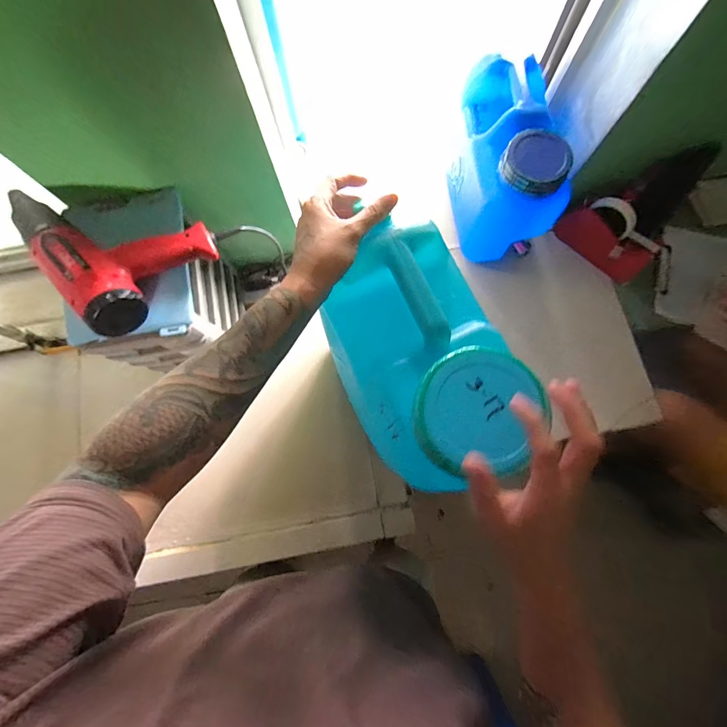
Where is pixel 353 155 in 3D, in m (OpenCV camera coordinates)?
(-0.025, -0.523, 0.894)

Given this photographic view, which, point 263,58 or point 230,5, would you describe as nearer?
point 230,5

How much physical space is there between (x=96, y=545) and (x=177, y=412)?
0.102 m

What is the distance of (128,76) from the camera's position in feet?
1.479

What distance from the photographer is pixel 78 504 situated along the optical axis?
24.7cm

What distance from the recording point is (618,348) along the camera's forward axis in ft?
2.383

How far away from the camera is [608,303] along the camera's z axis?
74.3cm

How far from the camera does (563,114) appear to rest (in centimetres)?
68.3

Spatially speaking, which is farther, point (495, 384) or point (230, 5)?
point (230, 5)

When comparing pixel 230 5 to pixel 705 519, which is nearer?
pixel 230 5

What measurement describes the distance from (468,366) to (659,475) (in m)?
1.165

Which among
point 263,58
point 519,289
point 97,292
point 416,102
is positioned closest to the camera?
point 97,292

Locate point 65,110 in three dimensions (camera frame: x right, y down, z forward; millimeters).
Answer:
(-384, -326, 459)

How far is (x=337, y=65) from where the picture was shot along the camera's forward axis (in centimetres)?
78.4

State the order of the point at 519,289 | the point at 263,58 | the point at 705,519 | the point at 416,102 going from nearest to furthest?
1. the point at 263,58
2. the point at 519,289
3. the point at 416,102
4. the point at 705,519

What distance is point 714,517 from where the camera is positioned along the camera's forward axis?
3.017 feet

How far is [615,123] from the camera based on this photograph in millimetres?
584

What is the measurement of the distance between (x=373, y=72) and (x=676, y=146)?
2.106ft

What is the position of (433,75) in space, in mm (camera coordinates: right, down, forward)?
(167, -685, 847)

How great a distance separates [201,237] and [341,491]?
21.53 inches

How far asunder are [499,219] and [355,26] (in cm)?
54.6

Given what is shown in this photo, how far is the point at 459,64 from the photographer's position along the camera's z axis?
2.774 ft

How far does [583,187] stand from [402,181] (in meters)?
0.422
